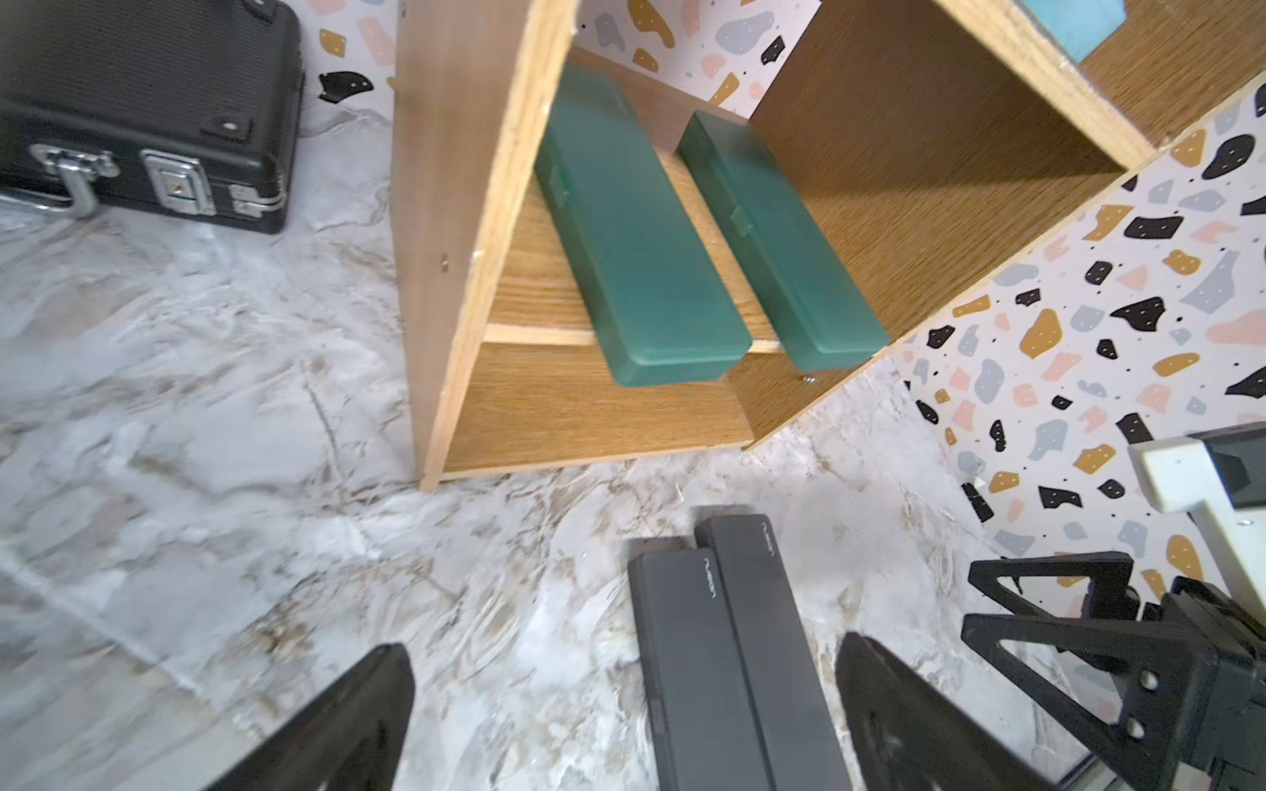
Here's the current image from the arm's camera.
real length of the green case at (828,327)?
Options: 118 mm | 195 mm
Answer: 195 mm
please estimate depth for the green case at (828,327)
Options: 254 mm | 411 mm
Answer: 254 mm
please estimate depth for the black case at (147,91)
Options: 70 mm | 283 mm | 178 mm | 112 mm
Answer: 283 mm
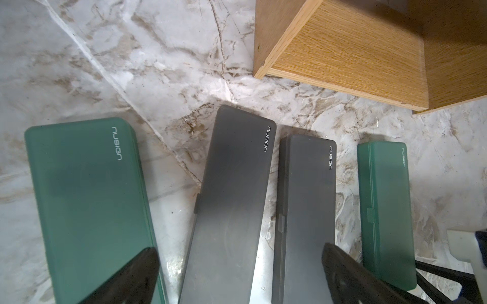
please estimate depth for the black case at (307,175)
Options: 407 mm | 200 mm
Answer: 200 mm
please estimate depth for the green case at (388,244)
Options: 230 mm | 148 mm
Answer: 230 mm
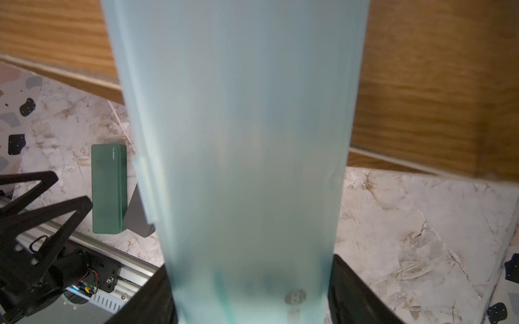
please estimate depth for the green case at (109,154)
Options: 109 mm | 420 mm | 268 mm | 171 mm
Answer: 420 mm
